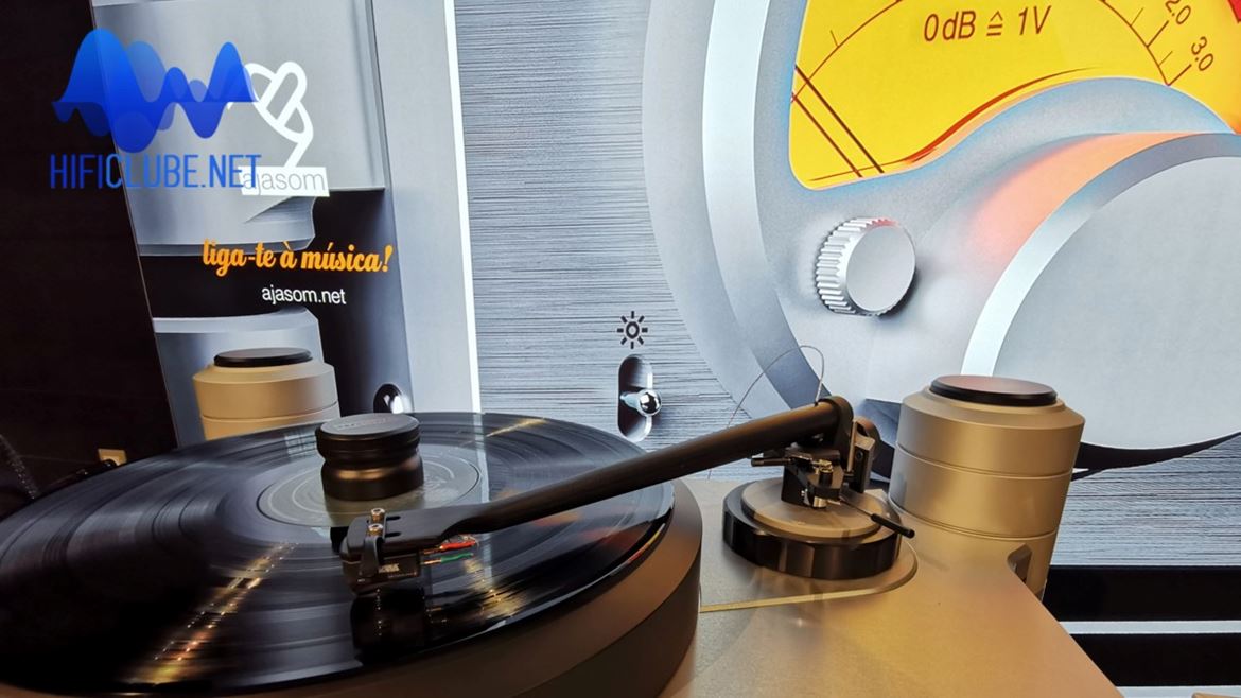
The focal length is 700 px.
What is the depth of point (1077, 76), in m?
0.487
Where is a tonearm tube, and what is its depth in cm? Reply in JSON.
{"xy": [781, 442], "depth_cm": 30.8}
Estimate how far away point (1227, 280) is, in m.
0.510
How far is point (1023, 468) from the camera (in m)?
0.343
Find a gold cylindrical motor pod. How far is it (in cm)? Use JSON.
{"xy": [988, 464], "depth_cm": 34.7}
